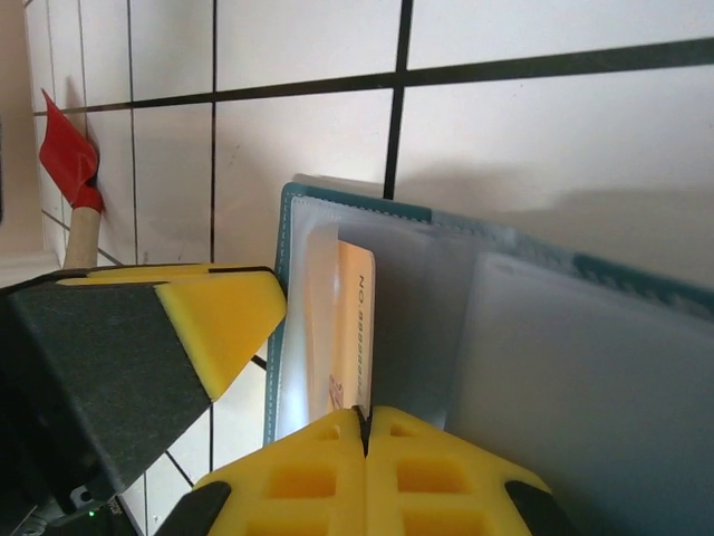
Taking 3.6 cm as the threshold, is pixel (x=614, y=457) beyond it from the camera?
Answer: yes
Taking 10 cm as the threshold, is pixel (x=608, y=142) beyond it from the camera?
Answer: no
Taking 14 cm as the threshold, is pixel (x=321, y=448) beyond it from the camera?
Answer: no
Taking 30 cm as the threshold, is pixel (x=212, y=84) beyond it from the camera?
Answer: no
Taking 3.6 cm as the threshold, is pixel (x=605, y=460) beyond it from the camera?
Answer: yes
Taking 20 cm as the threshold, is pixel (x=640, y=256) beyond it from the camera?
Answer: no
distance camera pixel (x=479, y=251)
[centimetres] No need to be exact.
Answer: roughly 10 cm
